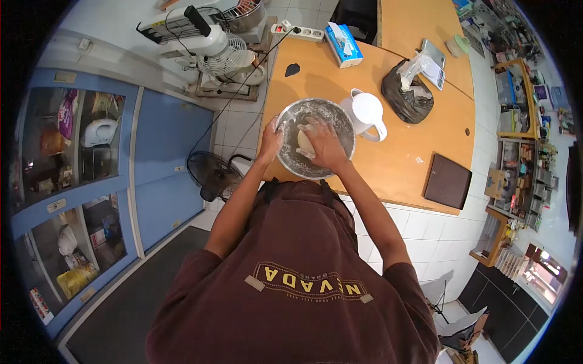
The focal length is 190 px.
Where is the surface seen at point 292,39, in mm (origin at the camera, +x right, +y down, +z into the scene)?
(-14, -666, 633)

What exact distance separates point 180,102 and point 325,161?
3.097 ft

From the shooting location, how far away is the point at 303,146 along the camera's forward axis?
1.884ft

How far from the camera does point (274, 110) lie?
728mm

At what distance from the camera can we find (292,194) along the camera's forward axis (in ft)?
1.697

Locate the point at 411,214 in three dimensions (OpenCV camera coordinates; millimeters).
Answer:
(1117, 249, 1533)

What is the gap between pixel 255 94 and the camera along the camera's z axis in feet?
4.207

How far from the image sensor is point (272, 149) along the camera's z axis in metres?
0.482

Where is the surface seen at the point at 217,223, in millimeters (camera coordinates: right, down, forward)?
(-181, 80, 401)

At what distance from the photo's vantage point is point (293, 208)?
15.93 inches

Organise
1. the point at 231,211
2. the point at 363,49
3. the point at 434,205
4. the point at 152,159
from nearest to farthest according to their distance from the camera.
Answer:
the point at 231,211, the point at 363,49, the point at 152,159, the point at 434,205

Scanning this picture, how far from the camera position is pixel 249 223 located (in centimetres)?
45.1

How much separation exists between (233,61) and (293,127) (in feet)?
2.501

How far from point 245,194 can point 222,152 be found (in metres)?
1.170

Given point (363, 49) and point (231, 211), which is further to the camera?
point (363, 49)

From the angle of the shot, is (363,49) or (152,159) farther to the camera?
(152,159)

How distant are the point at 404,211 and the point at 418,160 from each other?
3.373 ft

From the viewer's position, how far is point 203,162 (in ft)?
4.057

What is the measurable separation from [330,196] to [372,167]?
0.342 m

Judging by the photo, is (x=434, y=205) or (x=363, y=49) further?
(x=434, y=205)

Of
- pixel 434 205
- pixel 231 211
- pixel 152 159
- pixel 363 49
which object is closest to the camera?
pixel 231 211

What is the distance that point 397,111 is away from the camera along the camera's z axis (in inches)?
26.81

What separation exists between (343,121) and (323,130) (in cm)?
8.3
